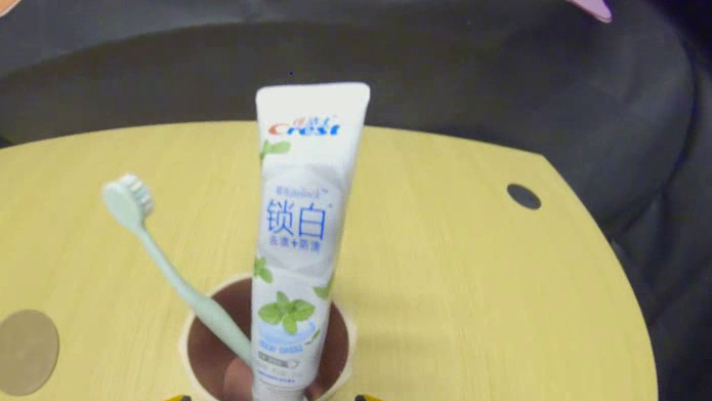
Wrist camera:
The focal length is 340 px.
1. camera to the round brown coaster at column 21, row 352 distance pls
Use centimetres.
14.0 centimetres
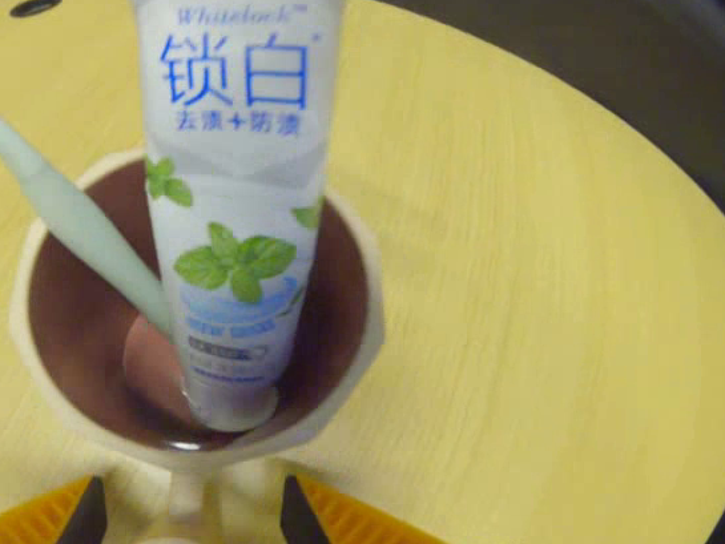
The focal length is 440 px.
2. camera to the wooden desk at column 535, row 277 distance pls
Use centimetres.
21.4 centimetres
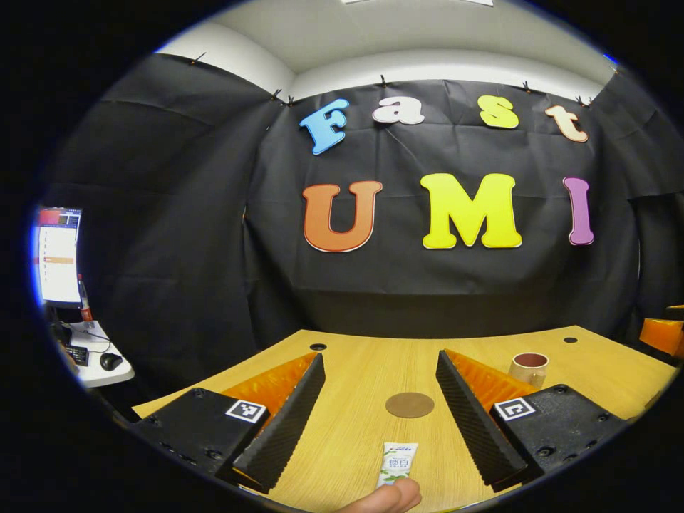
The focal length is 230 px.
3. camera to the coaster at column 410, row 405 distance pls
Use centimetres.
32.0 centimetres
